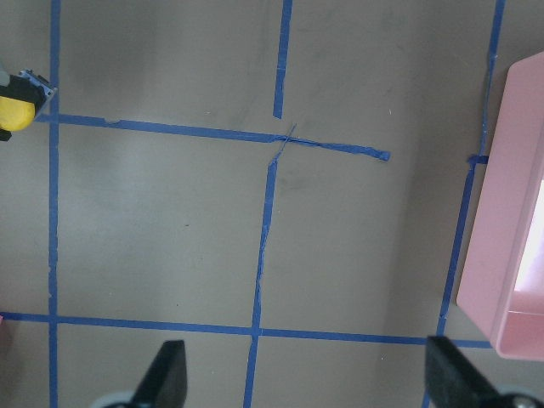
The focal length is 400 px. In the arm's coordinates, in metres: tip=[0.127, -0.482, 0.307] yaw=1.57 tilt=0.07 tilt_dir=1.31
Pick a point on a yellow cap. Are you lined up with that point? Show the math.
Yellow cap: at (18, 112)
Spot straight below the gripper: (268, 222)
Gap right in the picture: about -0.200 m
Gap up in the picture: about 0.118 m
Picture right, in the arm's axes = (cos(yaw), sin(yaw)) = (cos(1.57), sin(1.57)) = (0.001, 1.000)
Picture up, in the arm's axes = (-sin(yaw), cos(yaw)) = (-1.000, 0.001)
Move = gap right * picture right + gap up * picture up = -0.200 * (0.001, 1.000) + 0.118 * (-1.000, 0.001) = (-0.118, -0.200) m
New position = tip + move = (0.127, -0.482) + (-0.118, -0.200) = (0.009, -0.682) m
Length of the move = sqrt((-0.118)^2 + (-0.200)^2) = 0.232 m
Lined up (within 0.02 m)? 0.232 >= 0.02, so no
